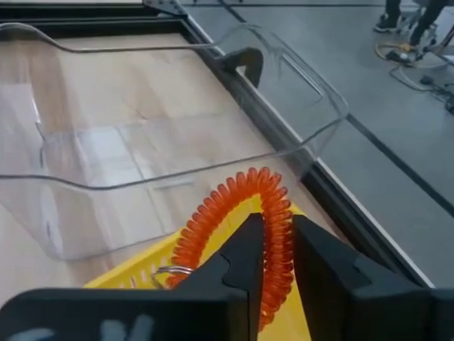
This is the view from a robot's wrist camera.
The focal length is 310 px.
**How big is the sideways gap from the hand to the yellow tray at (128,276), and which way? Measure in centimeters.**
The left-right offset of the yellow tray with respect to the end effector is 7.9 cm left.

**Determine the axial distance between the fingertips and the yellow tray. Measure in centimeters.**
Depth-wise, along the approach, the yellow tray lies in front of the fingers by 4.8 cm.

**gripper cam: up or down to line up with the yellow tray?**
Seen from the hand camera, aiming at the yellow tray calls for a shift down.

